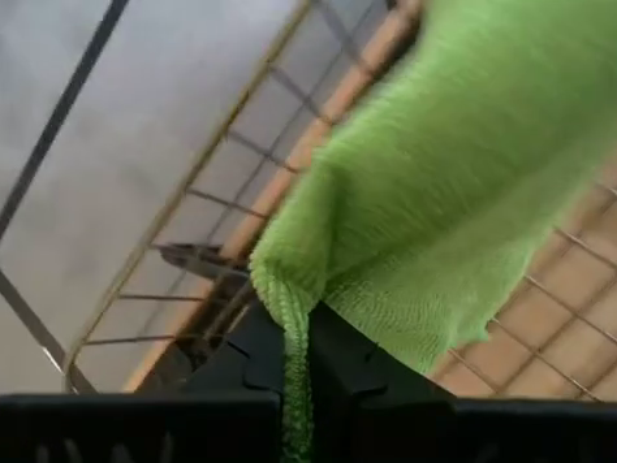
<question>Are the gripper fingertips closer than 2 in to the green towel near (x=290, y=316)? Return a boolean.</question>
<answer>true</answer>
